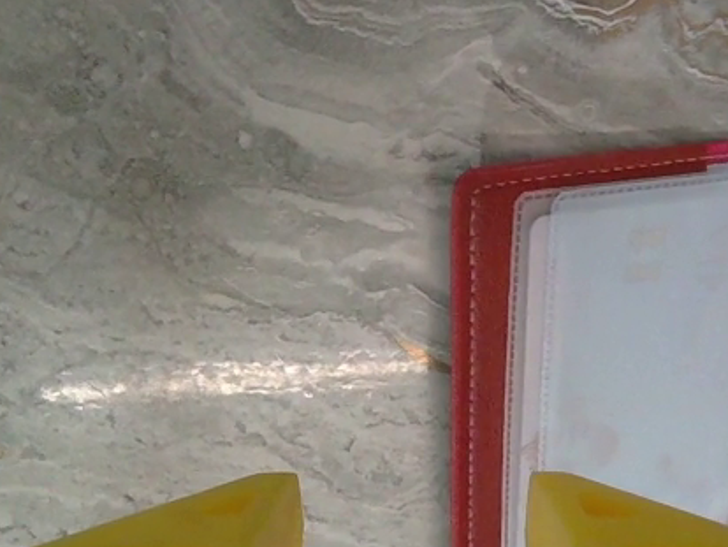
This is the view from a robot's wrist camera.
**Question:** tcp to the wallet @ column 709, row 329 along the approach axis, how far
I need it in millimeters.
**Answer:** 65 millimeters.

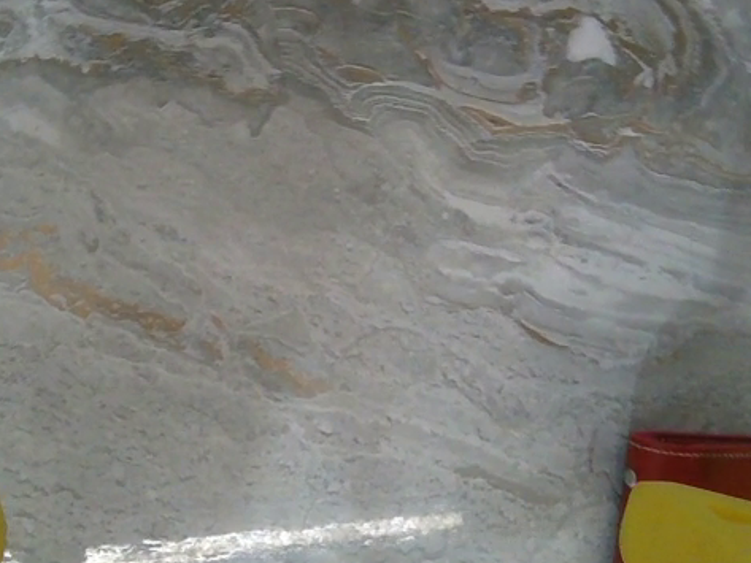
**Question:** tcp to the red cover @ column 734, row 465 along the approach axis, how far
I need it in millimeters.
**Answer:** 113 millimeters.

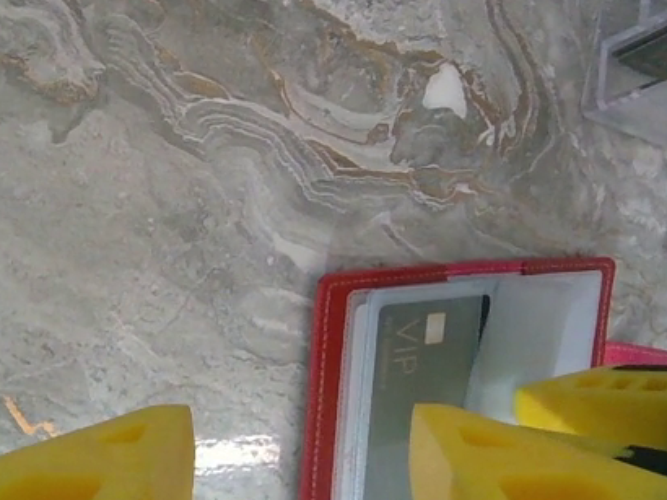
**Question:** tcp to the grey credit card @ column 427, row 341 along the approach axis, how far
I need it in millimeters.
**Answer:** 115 millimeters.

